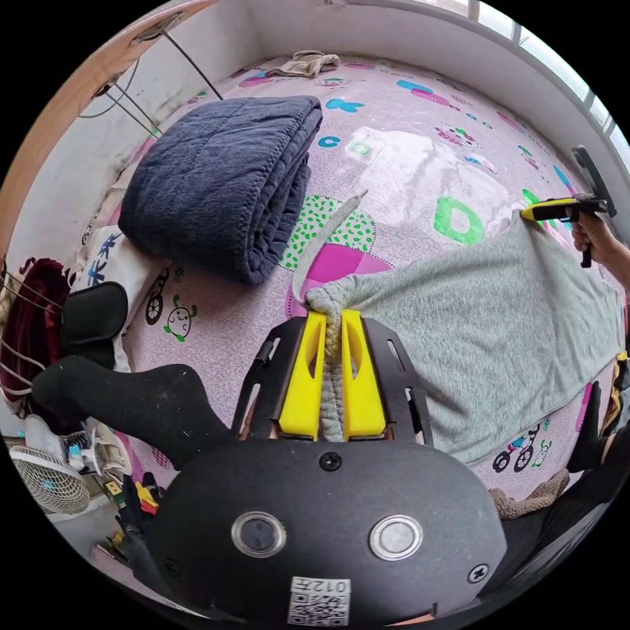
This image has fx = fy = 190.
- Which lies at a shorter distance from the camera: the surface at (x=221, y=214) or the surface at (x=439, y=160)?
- the surface at (x=221, y=214)
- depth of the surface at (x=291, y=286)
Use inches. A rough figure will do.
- 8 in
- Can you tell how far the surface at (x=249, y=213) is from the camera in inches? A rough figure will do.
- 5 in
